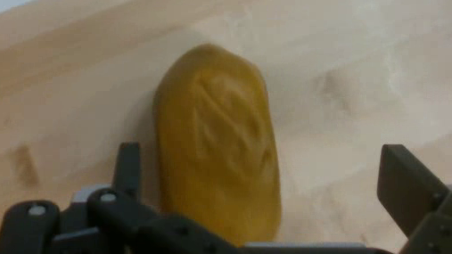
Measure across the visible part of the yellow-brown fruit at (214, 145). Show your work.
Actual size: about 4.5 cm
Opposite edges: (159, 150), (273, 140)
Size in the image = sqrt((273 - 159)^2 + (150 - 140)^2) = 114 px
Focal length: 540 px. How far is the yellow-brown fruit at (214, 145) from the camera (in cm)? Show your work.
Distance from the camera = focal length * actual size / size in the image = 540 * 4.5 / 114 = 21.3 cm
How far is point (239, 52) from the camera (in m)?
0.277
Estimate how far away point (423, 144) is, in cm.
26.1
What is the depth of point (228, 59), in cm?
22.9
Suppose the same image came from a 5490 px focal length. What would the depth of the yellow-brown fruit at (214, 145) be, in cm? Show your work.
Distance from the camera = focal length * actual size / size in the image = 5490 * 4.5 / 114 = 216.7 cm
